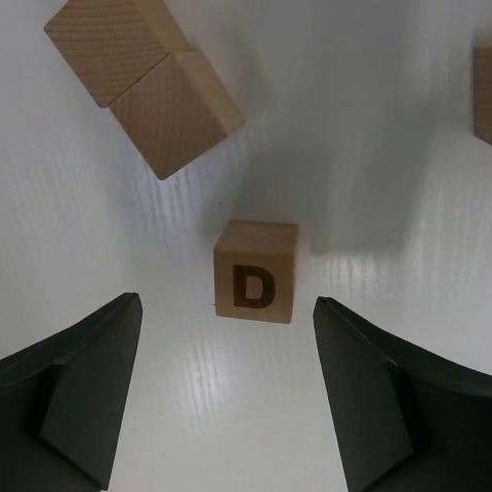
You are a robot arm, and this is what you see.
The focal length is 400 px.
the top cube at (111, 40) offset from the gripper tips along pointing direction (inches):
2
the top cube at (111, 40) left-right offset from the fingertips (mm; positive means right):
-33
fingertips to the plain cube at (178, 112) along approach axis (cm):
3
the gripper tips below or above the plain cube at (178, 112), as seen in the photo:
below
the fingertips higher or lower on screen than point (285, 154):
lower
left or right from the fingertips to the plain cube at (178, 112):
left
